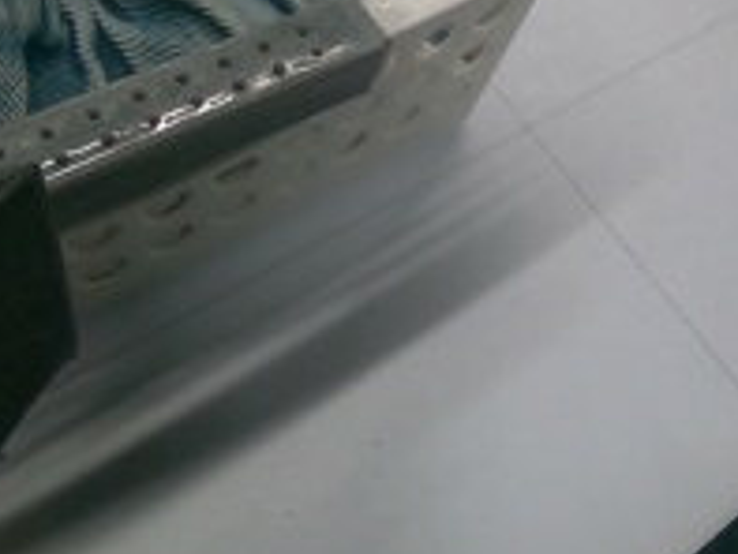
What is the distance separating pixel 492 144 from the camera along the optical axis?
0.215m

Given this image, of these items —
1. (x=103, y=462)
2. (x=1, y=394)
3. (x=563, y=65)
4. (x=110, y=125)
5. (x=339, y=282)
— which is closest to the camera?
(x=1, y=394)

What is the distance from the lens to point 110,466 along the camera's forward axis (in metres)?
0.170

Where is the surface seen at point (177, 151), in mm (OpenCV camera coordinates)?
(-26, -17, 113)

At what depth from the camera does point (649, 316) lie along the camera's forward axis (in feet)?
0.657

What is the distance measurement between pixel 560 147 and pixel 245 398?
10.7 cm

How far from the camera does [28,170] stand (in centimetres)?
7.9

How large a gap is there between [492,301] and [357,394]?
0.134ft

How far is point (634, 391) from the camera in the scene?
0.628 feet

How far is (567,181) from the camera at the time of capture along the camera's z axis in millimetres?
214

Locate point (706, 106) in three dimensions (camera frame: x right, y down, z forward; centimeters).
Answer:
(9.8, -4.9, 23.1)

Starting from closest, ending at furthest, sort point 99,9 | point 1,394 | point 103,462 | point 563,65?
1. point 1,394
2. point 99,9
3. point 103,462
4. point 563,65

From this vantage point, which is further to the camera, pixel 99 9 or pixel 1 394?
pixel 99 9

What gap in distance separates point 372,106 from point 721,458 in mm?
115

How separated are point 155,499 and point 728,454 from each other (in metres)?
0.130

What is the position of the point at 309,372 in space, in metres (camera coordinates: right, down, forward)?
(-0.013, 0.021, 0.183)

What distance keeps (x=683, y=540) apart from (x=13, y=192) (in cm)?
16.0

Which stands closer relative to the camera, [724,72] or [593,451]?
[593,451]

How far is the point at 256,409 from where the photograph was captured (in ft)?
0.585

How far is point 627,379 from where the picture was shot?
0.632ft

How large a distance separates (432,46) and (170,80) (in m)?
0.066

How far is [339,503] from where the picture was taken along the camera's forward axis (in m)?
0.172
